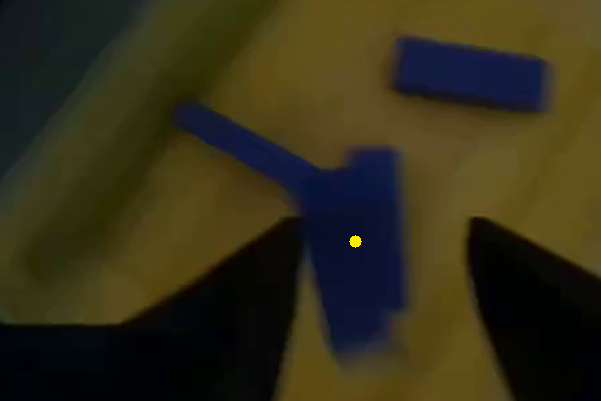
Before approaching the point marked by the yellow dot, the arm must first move 0.7 centimeters to the left and 4.3 centimeters down.
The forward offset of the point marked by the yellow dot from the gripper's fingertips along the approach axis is 7.4 centimeters.
